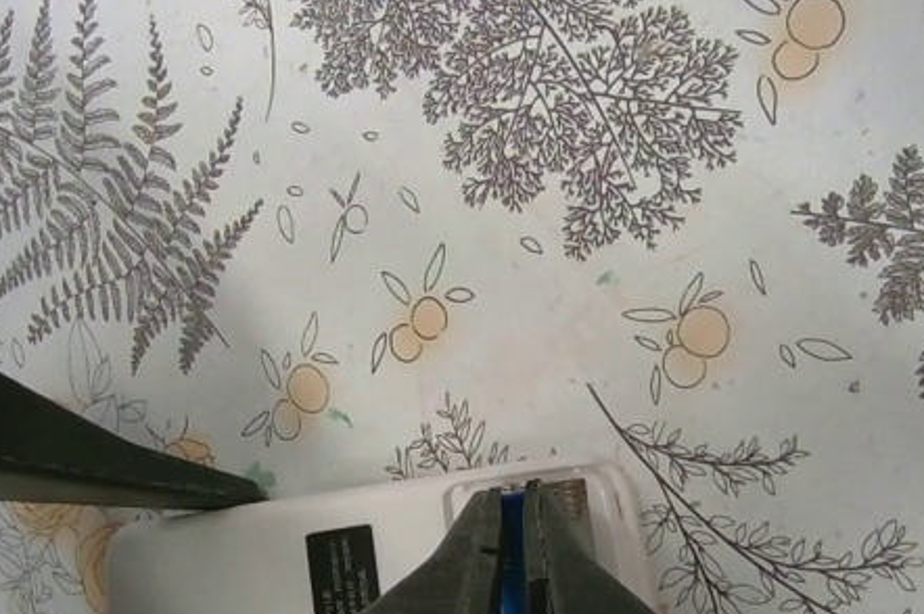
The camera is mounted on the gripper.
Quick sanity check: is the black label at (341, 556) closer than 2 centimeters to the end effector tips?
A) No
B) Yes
A) No

